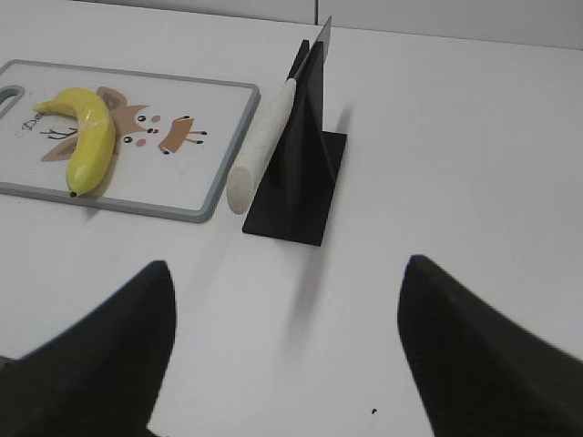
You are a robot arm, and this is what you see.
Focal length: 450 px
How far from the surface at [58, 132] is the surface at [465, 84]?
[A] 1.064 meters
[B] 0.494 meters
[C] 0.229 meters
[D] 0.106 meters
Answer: [B] 0.494 meters
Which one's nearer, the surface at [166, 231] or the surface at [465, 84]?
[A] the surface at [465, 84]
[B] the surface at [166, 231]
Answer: [B] the surface at [166, 231]
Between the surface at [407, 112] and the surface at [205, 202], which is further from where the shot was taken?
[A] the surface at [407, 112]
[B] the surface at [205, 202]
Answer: [A] the surface at [407, 112]
